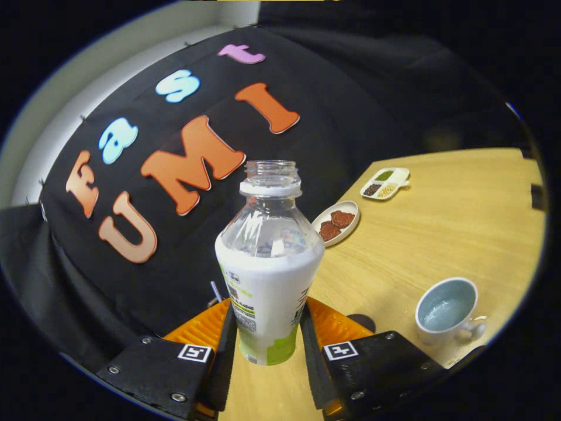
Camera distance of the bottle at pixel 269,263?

3 in

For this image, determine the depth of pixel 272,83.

27 in

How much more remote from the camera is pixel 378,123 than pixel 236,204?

5 in

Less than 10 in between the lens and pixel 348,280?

no

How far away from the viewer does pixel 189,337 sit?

3 in

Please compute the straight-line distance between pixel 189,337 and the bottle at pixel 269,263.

3 in

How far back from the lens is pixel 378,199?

21 in

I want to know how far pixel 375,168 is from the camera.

29 in

